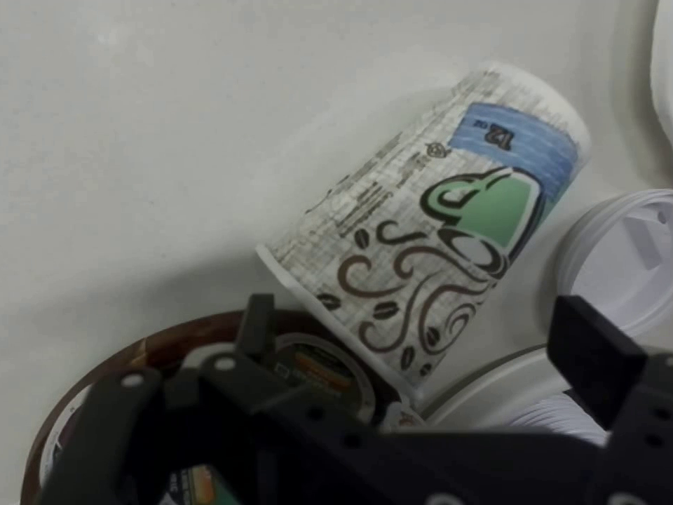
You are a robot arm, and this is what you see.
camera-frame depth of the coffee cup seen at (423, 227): 172 millimetres
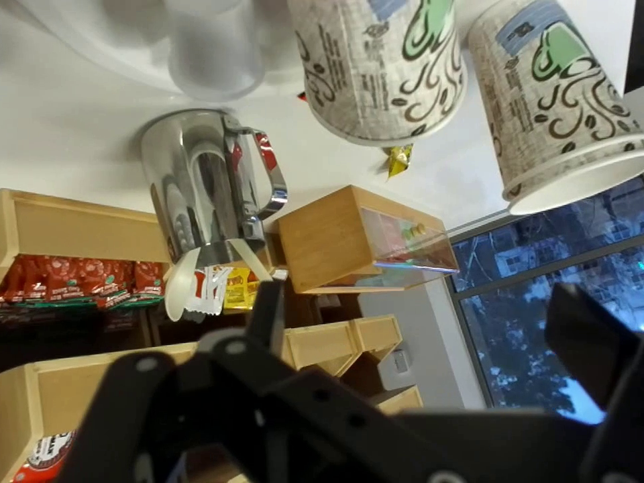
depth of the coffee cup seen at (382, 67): 203 millimetres
